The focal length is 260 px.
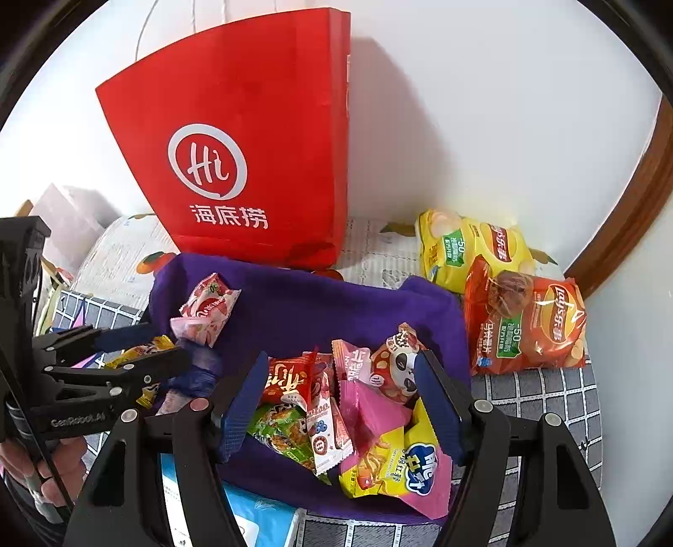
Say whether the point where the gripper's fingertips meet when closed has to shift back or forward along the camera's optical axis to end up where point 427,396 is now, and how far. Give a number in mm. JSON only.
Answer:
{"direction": "back", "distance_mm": 35}

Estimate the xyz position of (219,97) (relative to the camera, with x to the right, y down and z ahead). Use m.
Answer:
(-0.086, -0.133, 0.131)

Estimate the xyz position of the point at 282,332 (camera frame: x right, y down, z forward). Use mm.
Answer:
(-61, 47, 259)

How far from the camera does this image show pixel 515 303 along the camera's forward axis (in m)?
0.217

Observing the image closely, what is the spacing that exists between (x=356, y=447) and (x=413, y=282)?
17.3 cm

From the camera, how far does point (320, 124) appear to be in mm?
152

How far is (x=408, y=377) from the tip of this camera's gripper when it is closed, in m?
0.087

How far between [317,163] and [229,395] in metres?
0.169

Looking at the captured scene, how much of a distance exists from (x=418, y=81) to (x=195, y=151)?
230mm

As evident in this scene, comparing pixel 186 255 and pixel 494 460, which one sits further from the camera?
pixel 186 255

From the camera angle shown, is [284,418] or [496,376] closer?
[284,418]

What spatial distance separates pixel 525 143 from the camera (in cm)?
22.5

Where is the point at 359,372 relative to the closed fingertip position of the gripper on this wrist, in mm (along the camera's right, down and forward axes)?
(13, 33, 72)

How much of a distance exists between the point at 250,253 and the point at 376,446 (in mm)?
240

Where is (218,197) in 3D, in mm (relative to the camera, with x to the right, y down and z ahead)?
(-118, -86, 218)

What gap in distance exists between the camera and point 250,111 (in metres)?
0.143

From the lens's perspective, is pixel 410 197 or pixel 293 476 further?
pixel 410 197

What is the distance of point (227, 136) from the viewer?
0.160m

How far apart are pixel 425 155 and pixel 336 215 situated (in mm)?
144

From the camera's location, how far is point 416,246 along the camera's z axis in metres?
0.346

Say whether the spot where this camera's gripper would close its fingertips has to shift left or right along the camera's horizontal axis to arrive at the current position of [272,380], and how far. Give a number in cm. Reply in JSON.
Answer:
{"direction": "left", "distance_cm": 5.8}

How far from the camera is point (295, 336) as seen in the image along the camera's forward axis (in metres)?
0.257

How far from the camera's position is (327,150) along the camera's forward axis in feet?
0.563

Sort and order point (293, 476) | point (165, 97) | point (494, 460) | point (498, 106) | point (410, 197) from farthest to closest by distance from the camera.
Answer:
point (410, 197), point (498, 106), point (293, 476), point (165, 97), point (494, 460)

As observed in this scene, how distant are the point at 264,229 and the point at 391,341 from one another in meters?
0.163

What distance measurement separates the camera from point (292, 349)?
0.250m

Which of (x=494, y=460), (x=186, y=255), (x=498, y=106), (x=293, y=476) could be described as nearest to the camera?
(x=494, y=460)
